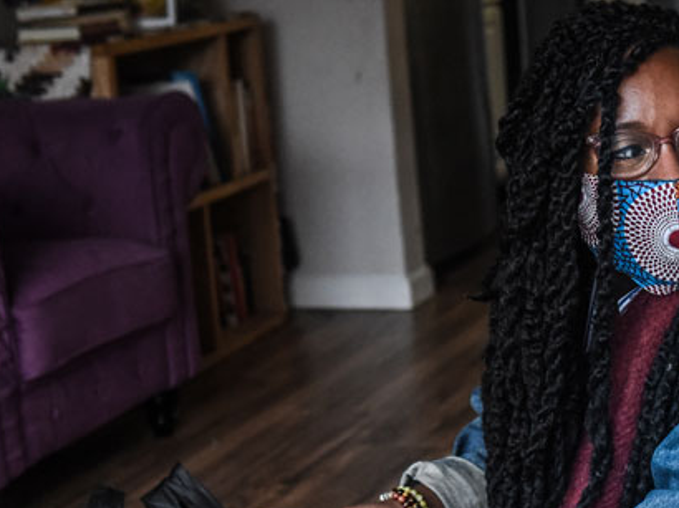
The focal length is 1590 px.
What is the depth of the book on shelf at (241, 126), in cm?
430.1
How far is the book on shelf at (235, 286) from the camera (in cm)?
425.0
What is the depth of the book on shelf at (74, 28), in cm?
379.7
